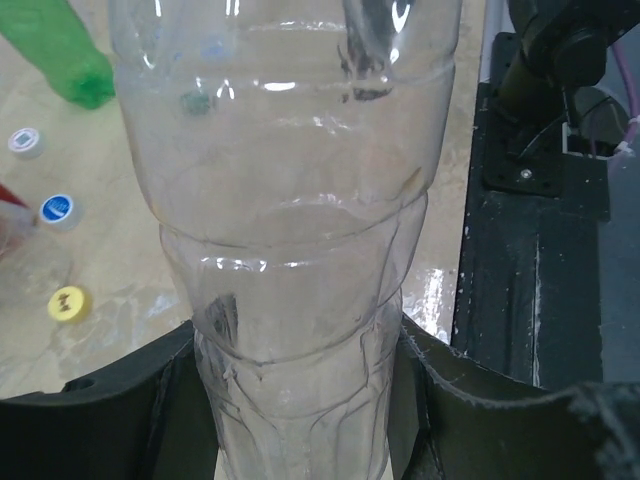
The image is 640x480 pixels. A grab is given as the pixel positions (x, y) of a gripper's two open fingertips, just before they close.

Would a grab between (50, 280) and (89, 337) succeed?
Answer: Yes

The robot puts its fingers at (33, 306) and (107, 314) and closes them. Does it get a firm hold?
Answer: Yes

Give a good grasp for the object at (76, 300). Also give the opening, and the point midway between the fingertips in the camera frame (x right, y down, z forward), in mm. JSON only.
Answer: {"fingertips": [[55, 334], [88, 278]], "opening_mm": 50, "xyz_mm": [-212, 52, 322]}

